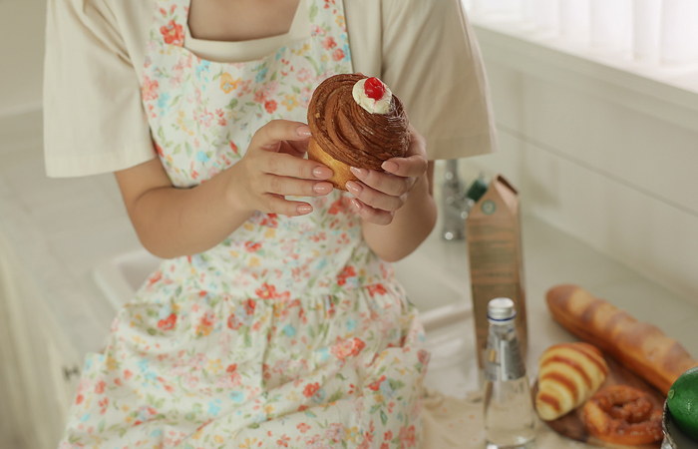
Prompt: How wide must the gripper open to fit around the swirled chocolate pastry @ (355, 126)? Give it in m. Leave out the unit.
Response: 0.09

Prompt: Which of the two, the baguette @ (619, 336) or the swirled chocolate pastry @ (355, 126), is further from the camera?
Response: baguette

